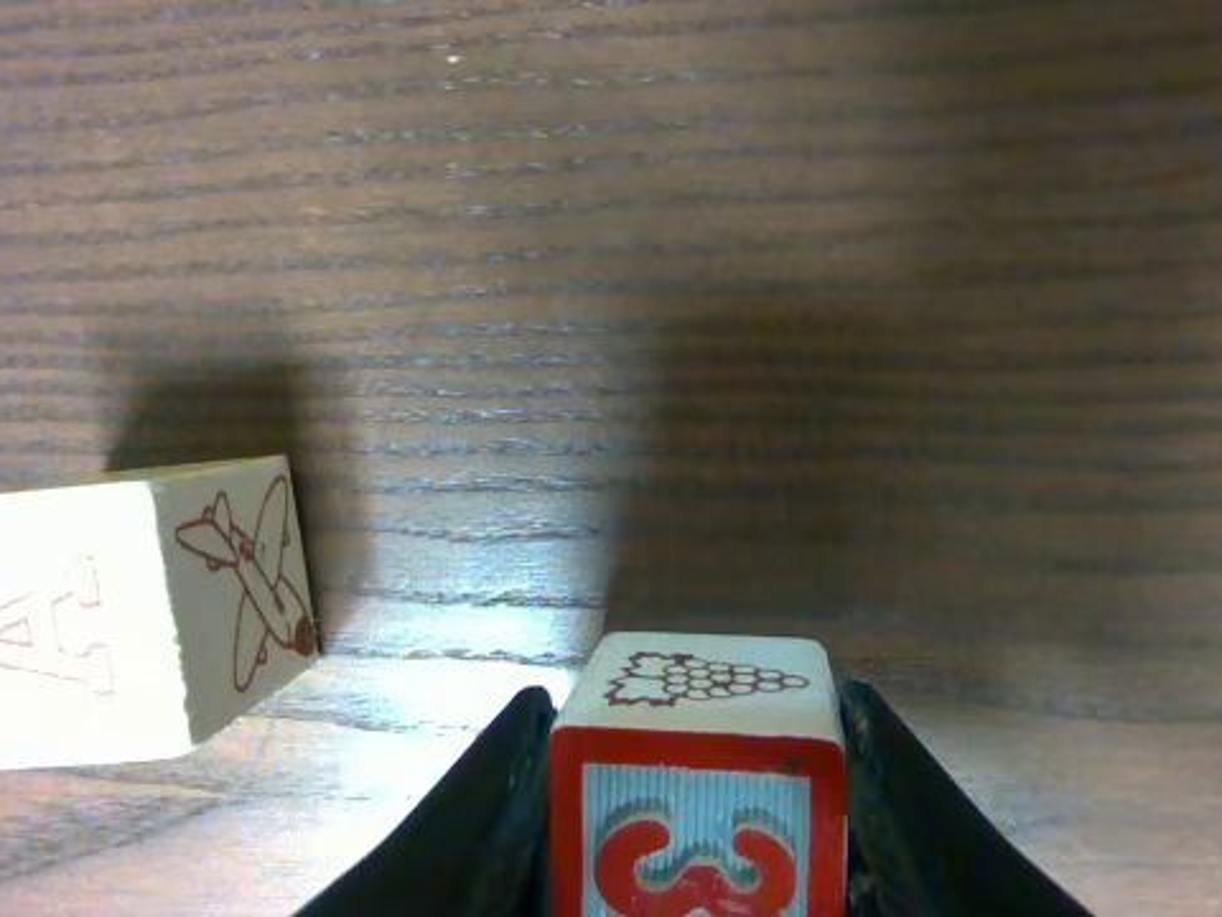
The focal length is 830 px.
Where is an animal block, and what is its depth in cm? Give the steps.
Position in the image: (698, 806)
Edges: (551, 775), (843, 775)
Size in the image = 843 - 551 = 292 px
Physical size ≈ 2.6 cm
Distance = focal length * physical size / size in the image = 830 * 2.6 / 292 = 7.4 cm
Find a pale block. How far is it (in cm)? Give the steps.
Position in the image: (110, 597)
Edges: (92, 485), (132, 760)
Size in the image = sqrt((132 - 92)^2 + (760 - 485)^2) = 278 px
Physical size ≈ 2.9 cm
Distance = focal length * physical size / size in the image = 830 * 2.9 / 278 = 8.7 cm
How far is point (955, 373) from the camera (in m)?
0.104
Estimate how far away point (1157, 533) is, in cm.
10.4
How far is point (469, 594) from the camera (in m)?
0.113
